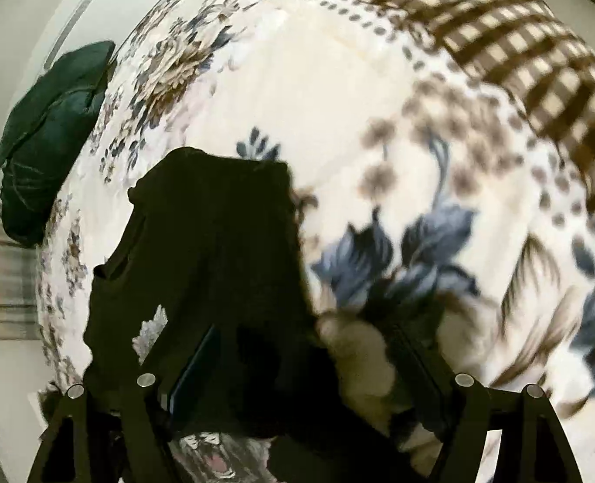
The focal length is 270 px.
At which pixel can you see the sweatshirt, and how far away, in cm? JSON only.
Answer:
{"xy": [218, 241], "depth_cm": 23.8}

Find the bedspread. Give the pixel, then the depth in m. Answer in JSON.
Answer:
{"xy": [349, 110], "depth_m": 0.203}

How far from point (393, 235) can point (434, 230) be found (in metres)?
0.029

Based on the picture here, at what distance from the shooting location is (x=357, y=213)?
0.191 m

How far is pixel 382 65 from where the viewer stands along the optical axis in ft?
0.625

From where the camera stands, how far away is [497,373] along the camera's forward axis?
0.126m

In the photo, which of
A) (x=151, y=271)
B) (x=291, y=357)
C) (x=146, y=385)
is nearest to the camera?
(x=146, y=385)

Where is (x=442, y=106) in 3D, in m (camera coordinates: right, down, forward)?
(0.109, -0.104, 0.163)

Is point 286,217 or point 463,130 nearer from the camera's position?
point 463,130

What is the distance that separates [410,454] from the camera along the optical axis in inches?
5.59

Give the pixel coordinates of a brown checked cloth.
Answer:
(545,59)

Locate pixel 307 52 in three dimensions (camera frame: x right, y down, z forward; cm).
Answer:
(1.0, -20.3, 23.5)

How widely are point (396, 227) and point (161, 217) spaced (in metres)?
0.258

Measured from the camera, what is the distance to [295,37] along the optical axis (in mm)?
249

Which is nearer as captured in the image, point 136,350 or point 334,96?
point 334,96

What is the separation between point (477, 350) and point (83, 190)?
2.822 feet

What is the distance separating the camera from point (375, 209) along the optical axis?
18.4cm

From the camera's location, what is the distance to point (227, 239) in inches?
9.16

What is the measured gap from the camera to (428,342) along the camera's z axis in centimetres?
15.4

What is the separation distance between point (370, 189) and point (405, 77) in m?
0.106
